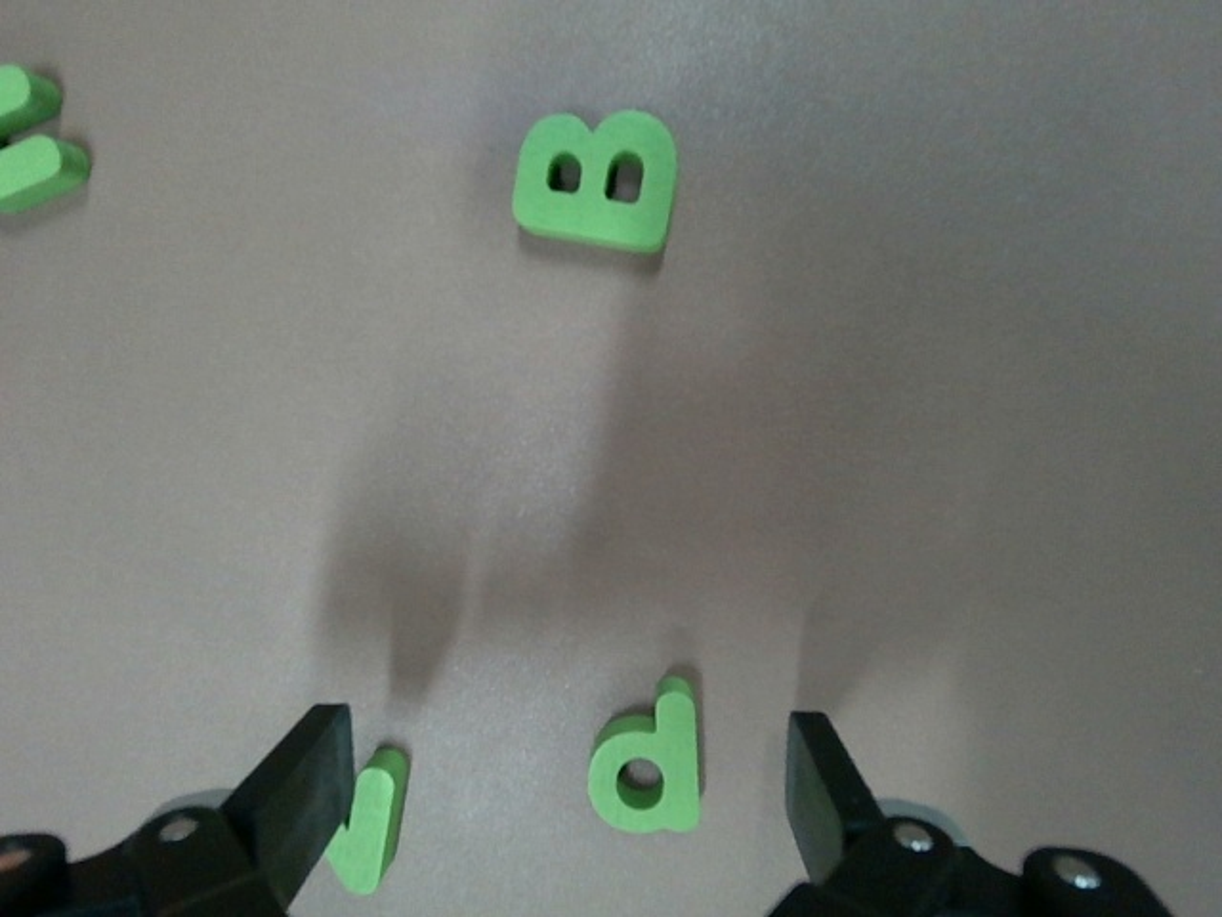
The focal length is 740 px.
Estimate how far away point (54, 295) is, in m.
0.16
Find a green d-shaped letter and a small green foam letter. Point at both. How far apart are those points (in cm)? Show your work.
Green d-shaped letter: at (663, 736), depth ~ 15.8 cm
Small green foam letter: at (41, 167), depth ~ 15.2 cm
Difference across the image ~ 17.6 cm
Depth difference = 15.8 - 15.2 = 0.6 cm
Distance = sqrt(difference across the image**2 + depth difference**2) = sqrt(17.6**2 + 0.6**2) = 17.6 cm
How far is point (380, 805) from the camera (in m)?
0.17
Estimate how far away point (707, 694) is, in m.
0.16
